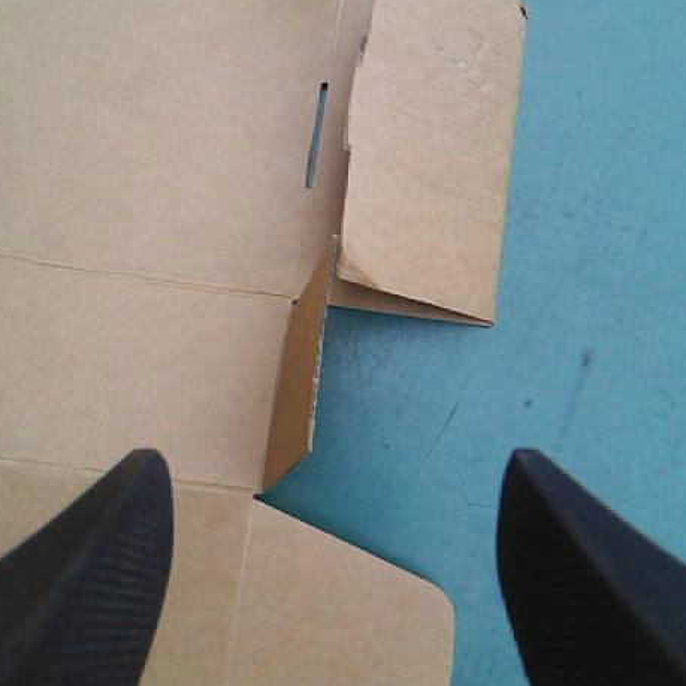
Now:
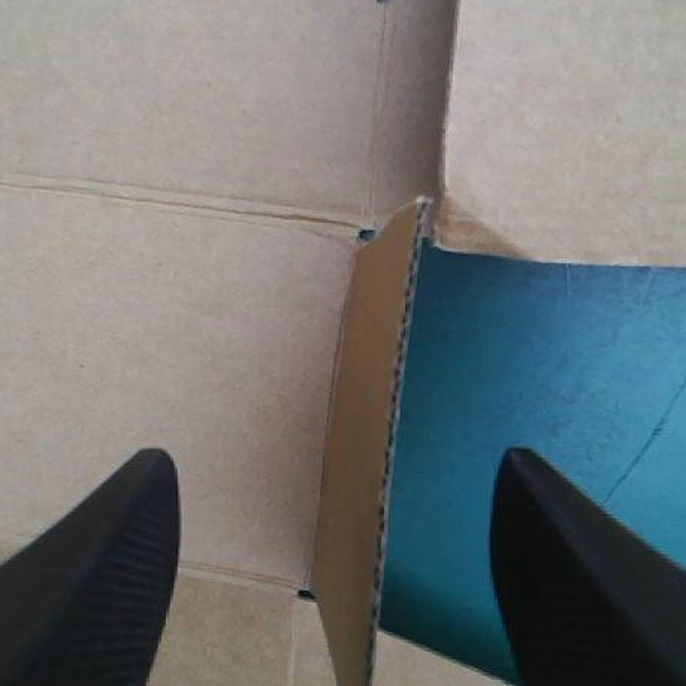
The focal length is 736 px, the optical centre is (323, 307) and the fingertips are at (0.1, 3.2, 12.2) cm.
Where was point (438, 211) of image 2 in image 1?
[339, 258]
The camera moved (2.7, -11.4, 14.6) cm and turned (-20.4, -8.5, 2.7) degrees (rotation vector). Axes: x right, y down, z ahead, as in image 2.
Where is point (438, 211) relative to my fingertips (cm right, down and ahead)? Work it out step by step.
Same point in image 1: (339, 258)
Lens distortion: small
Without the rotation = (339, 258) rotated by (20.4, 8.5, -2.7) degrees = (448, -31)
Parallax in y = -31 - 211 = -242 px
Pixels from centre = -31 - 307 = -338 px
Depth = (focal length * move down - pixels from centre * move ahead) / parallax = (736 * (-11.4) - (-338) * 14.6) / (-242) = (-8390.4 - (-4934.8)) / (-242) = -3455.6 / (-242) = 14.3 cm
Right of the camera = (x - centre x) * depth / focal length = (438 - 323) * 14.3 / 736 = 2.2 cm
Down from the camera = (y - centre y) * depth / focal length = (211 - 307) * 14.3 / 736 = -1.9 cm
From the fingertips = (right, down, depth) - fingertips = (2.2, -1.9, 14.3) - (0.1, 3.2, 12.2) = (2.1, -5.1, 2.1) cm
Between the fingers? no
